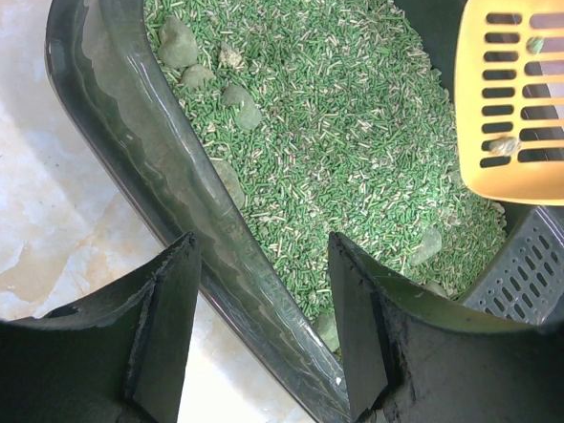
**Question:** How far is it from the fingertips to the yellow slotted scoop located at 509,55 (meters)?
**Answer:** It's 0.141 meters.

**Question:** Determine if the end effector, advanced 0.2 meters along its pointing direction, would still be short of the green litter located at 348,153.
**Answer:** No.

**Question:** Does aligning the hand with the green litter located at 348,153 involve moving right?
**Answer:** Yes.

